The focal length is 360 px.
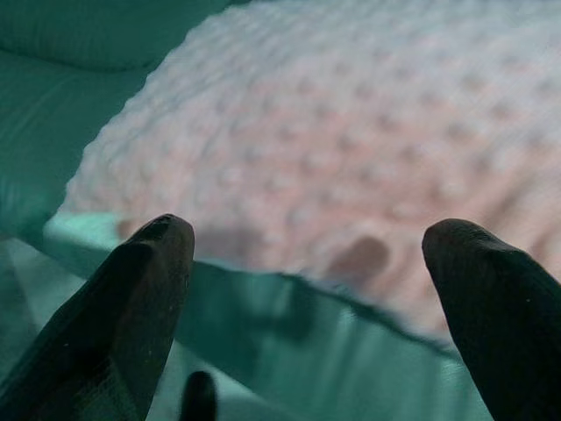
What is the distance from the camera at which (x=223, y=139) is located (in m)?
0.188

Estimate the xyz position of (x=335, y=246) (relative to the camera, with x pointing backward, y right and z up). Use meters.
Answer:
(-0.155, 0.023, -0.017)

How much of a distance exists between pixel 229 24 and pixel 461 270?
0.251 m

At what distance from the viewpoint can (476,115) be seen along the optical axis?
0.477ft

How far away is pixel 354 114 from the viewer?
6.41 inches

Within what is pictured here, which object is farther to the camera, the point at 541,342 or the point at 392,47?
the point at 392,47

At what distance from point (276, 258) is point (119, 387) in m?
0.110

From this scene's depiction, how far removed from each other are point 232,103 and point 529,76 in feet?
0.454

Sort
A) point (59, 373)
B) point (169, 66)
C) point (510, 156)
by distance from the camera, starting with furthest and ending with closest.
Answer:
1. point (169, 66)
2. point (510, 156)
3. point (59, 373)

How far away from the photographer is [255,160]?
17.4 centimetres

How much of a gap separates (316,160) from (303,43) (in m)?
0.087

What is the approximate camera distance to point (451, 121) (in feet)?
0.483

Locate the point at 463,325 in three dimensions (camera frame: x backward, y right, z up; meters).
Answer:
(-0.087, 0.043, -0.029)

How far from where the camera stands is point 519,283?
0.067 metres

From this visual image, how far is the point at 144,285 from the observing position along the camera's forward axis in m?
0.069

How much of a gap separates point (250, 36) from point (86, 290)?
8.52 inches

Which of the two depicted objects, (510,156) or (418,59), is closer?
(510,156)

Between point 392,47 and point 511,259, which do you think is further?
point 392,47

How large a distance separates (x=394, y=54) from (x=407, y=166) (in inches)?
2.57

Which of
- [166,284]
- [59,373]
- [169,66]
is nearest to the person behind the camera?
[59,373]

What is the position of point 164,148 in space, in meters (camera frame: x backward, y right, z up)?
(-0.203, -0.067, 0.033)

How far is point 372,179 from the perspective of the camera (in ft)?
0.493

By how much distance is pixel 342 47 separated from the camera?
192 mm
